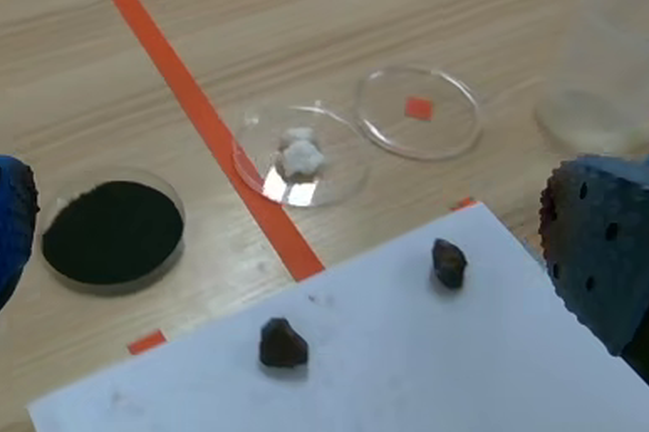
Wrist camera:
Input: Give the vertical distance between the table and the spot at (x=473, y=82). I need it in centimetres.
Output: approximately 0.0 cm
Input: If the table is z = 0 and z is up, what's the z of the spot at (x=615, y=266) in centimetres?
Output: approximately 24.9 cm
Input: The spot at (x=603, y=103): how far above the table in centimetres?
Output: approximately 4.0 cm
